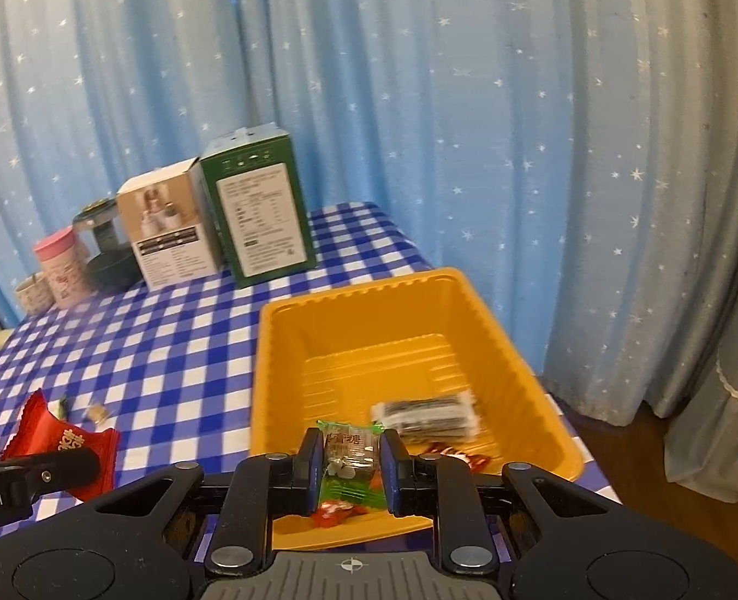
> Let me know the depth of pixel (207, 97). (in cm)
67.2
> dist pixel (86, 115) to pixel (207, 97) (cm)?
36.5
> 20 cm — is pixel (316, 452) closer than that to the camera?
yes
